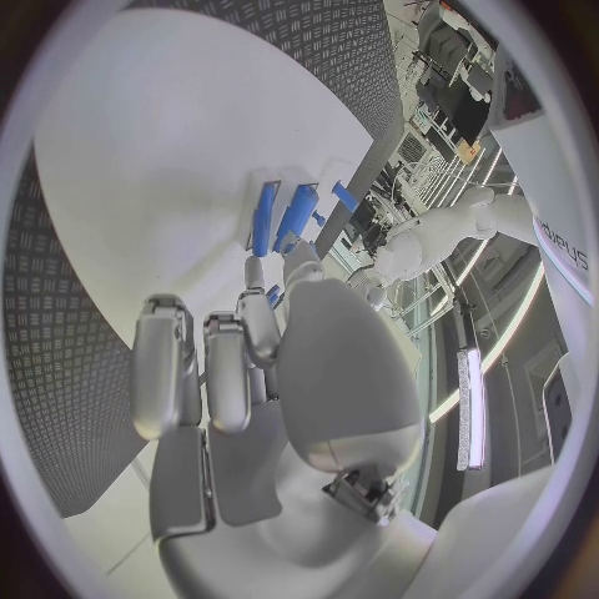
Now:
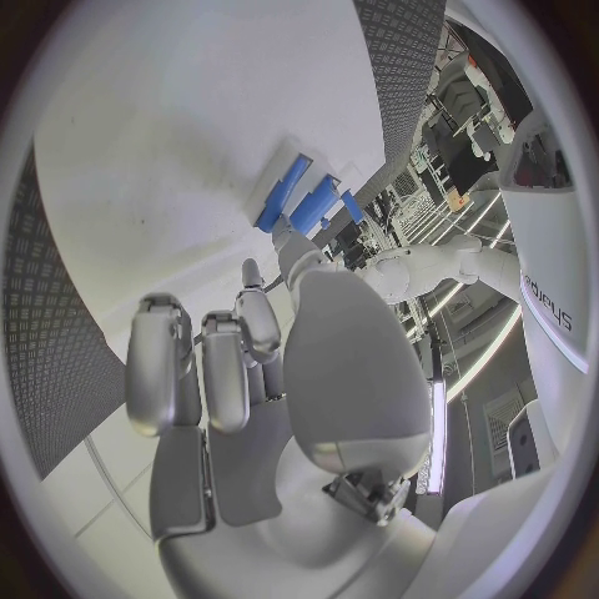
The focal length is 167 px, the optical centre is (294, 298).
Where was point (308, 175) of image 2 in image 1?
[281, 193]
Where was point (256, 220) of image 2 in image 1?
[247, 243]
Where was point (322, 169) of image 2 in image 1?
[293, 183]
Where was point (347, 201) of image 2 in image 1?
[340, 193]
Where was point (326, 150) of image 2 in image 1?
[296, 162]
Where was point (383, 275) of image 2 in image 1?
[394, 253]
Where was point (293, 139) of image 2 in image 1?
[259, 170]
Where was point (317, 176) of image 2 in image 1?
[290, 191]
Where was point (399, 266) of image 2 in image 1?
[410, 239]
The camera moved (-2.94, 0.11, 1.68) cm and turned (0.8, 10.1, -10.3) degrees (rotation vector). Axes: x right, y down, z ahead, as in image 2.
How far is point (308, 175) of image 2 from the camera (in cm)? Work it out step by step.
In image 1: (281, 193)
Lens distortion: too large to triangulate
Estimated depth ~ 10.6 cm
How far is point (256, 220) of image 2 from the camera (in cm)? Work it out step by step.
In image 1: (247, 243)
Lens distortion: too large to triangulate
Estimated depth ~ 11.5 cm
